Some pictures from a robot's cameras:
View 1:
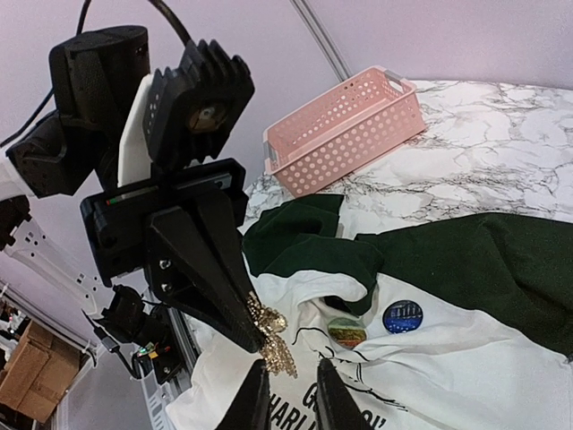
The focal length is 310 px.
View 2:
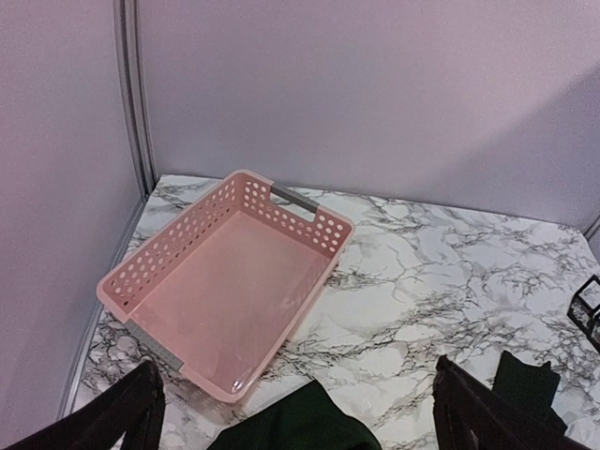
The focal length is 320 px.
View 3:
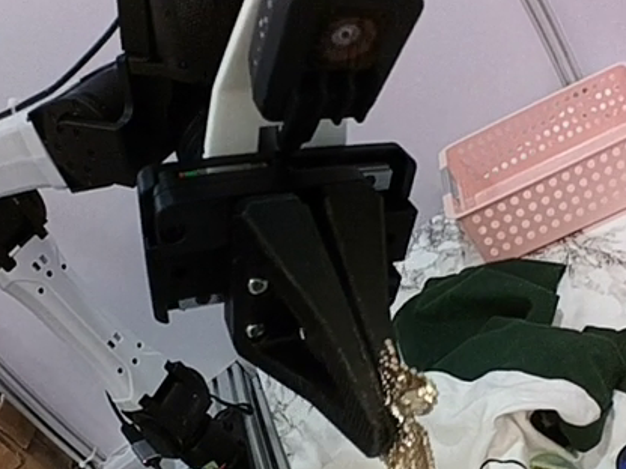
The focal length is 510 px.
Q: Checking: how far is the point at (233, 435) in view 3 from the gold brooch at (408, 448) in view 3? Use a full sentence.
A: The Euclidean distance from the point at (233, 435) in view 3 to the gold brooch at (408, 448) in view 3 measures 50.3cm.
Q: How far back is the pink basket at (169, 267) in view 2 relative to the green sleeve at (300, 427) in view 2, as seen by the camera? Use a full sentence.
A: Subtracting the depth of the green sleeve at (300, 427) in view 2 from that of the pink basket at (169, 267) in view 2 gives 13.1cm.
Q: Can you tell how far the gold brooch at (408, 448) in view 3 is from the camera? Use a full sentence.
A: Measured from the camera, the gold brooch at (408, 448) in view 3 is 11.6cm away.
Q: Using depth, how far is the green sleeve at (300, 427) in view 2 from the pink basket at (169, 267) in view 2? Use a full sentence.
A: The actual distance between the green sleeve at (300, 427) in view 2 and the pink basket at (169, 267) in view 2 is close to 27.6cm.
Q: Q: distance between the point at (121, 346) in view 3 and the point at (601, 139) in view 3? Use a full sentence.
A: A string stretched from the point at (121, 346) in view 3 to the point at (601, 139) in view 3 would measure 64.7cm.
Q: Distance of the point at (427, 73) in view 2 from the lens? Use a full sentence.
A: In camera coordinates, the point at (427, 73) in view 2 has a depth of 45.1cm.
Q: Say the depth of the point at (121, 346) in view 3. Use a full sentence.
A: Relative to the camera, the point at (121, 346) in view 3 sits at a depth of 47.2cm.
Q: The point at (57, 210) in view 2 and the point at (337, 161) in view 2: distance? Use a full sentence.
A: Going straight from the point at (57, 210) in view 2 to the point at (337, 161) in view 2 covers 46.5cm.
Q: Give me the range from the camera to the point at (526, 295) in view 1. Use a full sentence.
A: The camera is separated from the point at (526, 295) in view 1 by 22.3cm.
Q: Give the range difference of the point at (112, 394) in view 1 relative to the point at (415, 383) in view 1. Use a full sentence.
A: Depth-wise, the point at (112, 394) in view 1 exceeds the point at (415, 383) in view 1 by 26.2cm.
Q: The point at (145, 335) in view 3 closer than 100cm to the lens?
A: Yes.
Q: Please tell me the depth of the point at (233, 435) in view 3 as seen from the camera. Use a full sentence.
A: Looking through the camera, the point at (233, 435) in view 3 is about 57.0cm away.
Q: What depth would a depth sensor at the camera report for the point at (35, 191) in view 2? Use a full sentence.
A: The estimated depth of the point at (35, 191) in view 2 from the camera is 26.8cm.
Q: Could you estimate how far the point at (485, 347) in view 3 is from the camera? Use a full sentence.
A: The point at (485, 347) in view 3 appears at a camera distance of 38.4cm.
